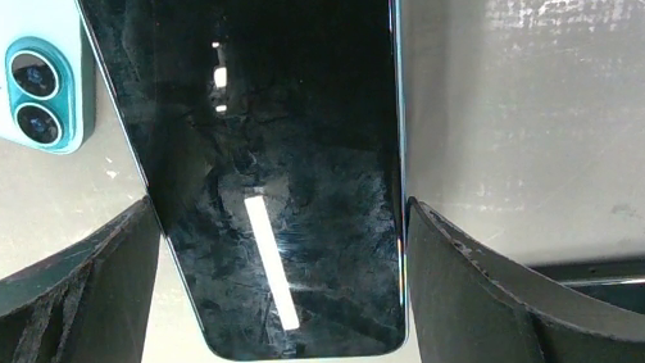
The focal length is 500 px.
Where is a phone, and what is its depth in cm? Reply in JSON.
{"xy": [242, 30], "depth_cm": 11.2}
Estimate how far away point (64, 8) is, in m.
0.139
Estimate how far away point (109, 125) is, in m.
0.166
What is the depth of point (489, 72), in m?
0.134
